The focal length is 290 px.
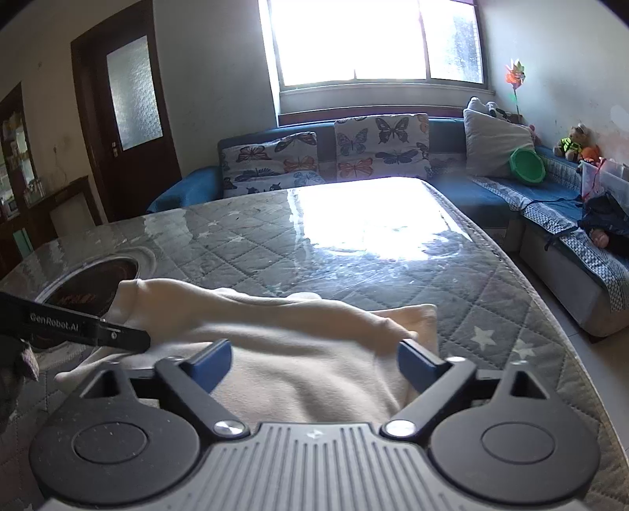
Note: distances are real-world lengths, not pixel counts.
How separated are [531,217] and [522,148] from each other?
0.639 m

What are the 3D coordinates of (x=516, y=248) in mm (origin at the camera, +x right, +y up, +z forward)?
(1111, 131, 1328)

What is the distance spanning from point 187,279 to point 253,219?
0.181 metres

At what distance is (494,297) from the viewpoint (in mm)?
240

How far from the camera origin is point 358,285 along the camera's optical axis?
28.8cm

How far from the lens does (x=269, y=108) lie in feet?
5.764

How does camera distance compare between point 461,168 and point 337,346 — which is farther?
point 461,168

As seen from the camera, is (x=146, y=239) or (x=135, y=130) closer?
(x=146, y=239)

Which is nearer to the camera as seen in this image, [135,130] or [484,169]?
[484,169]

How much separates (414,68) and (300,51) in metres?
1.069

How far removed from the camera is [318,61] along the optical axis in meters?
2.130

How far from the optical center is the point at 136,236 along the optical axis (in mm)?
520

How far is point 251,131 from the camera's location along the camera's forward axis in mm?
1821

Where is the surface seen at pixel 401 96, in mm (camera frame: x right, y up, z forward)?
(763, 1561, 2167)

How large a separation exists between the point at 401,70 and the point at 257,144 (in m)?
1.629

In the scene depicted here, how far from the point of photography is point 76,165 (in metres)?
1.793

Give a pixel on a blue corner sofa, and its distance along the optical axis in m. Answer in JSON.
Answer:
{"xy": [550, 204], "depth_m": 1.142}

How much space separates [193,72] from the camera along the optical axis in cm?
155.7
